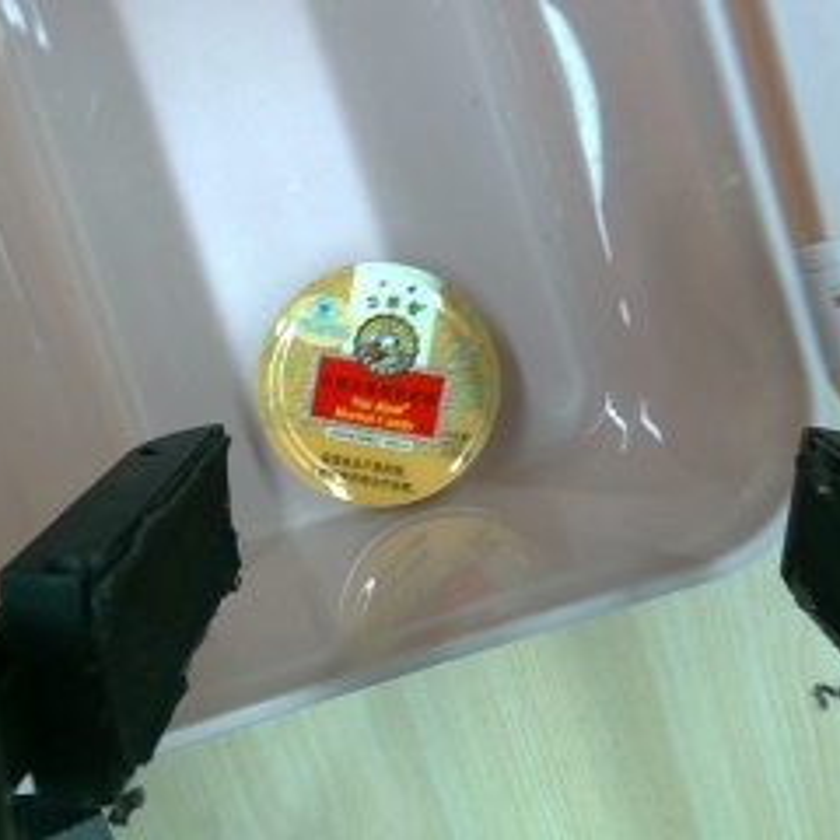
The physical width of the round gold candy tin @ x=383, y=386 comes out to 6.8 centimeters.
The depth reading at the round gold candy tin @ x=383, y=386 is 21.8 centimeters.
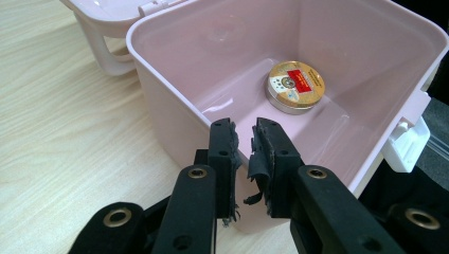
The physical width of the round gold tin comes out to 6.6 centimeters.
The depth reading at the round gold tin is 28.1 centimeters.
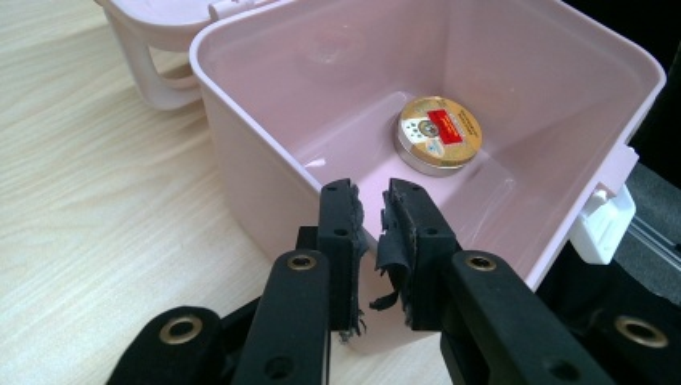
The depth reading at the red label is 29.2 centimeters.
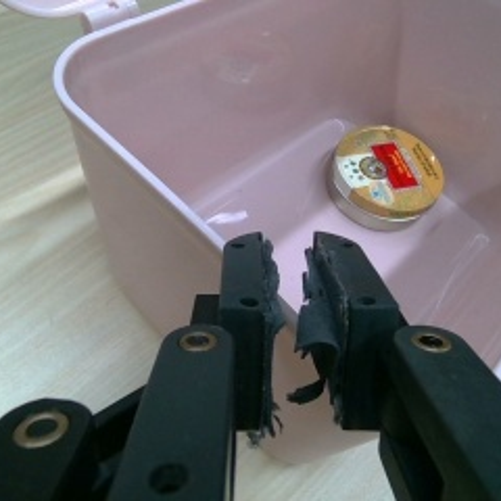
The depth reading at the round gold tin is 27.7 centimeters.
